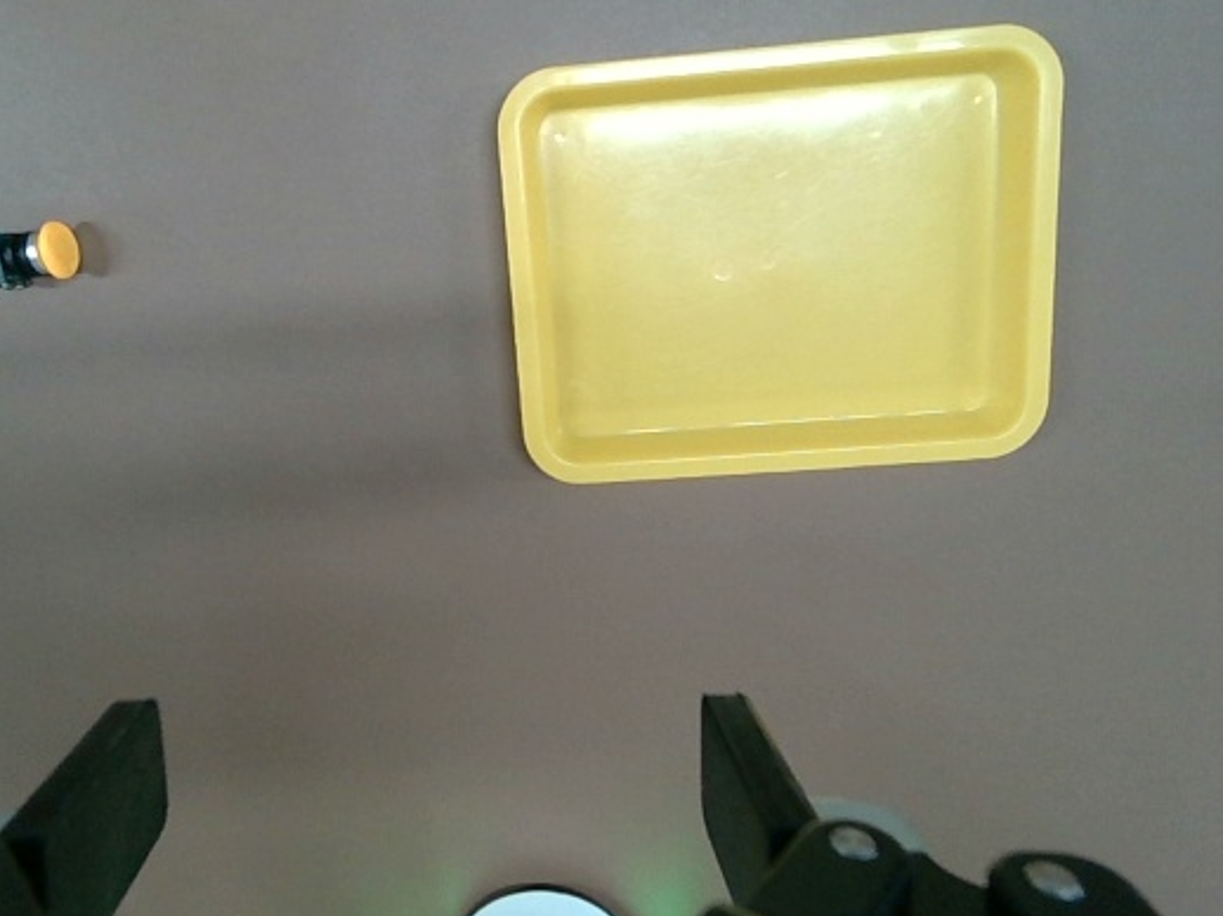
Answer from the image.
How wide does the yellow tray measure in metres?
Around 0.332 m
